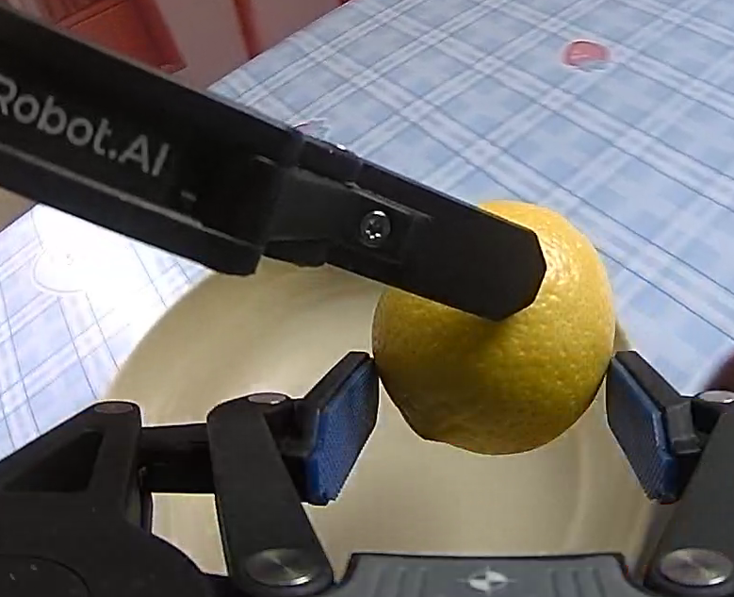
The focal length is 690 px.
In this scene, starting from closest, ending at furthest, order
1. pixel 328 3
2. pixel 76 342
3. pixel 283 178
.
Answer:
pixel 283 178, pixel 76 342, pixel 328 3

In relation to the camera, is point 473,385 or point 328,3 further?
point 328,3

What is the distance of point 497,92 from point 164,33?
0.60 m

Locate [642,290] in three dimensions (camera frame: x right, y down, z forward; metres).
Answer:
(0.098, -0.001, 0.240)

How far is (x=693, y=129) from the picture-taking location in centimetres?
28.1

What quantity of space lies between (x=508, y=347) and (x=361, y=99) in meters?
0.27

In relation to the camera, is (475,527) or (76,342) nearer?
(475,527)

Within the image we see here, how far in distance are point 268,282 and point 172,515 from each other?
0.10m

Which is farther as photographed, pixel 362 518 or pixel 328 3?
pixel 328 3

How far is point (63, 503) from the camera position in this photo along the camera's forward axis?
2.74 inches

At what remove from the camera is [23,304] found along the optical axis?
348 mm

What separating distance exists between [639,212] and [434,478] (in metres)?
0.13

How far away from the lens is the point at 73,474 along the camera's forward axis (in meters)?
0.08

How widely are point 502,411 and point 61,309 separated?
27.7 cm

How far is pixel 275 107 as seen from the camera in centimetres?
38.6

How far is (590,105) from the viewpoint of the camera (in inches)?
12.25

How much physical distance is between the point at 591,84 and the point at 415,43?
0.11 meters

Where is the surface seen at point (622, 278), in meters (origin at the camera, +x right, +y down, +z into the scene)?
(0.093, -0.006, 0.246)

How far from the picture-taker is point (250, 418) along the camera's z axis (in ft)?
0.31

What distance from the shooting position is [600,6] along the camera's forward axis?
0.36 meters

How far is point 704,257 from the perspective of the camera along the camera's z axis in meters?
0.24

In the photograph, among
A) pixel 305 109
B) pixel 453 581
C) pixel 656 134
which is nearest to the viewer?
pixel 453 581

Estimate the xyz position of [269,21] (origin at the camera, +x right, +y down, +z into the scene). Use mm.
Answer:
(-127, -334, 817)
